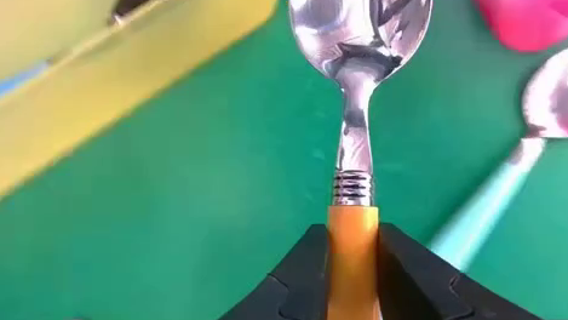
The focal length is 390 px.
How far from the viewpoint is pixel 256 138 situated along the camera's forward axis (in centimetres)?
20.9

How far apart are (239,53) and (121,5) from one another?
0.07 meters

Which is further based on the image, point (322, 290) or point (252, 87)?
point (252, 87)

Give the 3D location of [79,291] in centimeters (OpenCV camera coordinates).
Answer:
(-10.1, 6.5, 20.1)

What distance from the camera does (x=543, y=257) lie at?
0.18m

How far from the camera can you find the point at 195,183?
207 millimetres

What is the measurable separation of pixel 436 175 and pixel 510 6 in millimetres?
92

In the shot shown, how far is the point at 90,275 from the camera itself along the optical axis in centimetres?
20.2

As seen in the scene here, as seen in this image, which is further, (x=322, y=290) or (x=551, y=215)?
(x=551, y=215)

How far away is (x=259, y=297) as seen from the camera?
0.07m

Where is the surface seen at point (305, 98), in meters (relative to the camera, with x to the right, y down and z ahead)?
(0.012, -0.032, 0.211)

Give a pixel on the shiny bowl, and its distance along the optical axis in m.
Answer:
(360, 11), 0.109 m

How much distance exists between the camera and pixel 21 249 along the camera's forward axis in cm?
20.8

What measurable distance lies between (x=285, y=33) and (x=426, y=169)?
0.347 ft

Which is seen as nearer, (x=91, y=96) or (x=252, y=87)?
(x=91, y=96)

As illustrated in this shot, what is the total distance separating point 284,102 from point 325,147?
0.03m

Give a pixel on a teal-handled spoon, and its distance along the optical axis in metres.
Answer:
(506, 181), 0.182 metres

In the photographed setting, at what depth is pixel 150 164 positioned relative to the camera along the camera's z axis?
211 mm

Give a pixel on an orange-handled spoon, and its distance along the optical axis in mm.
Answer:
(354, 107), 107 mm

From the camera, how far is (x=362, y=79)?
0.356ft
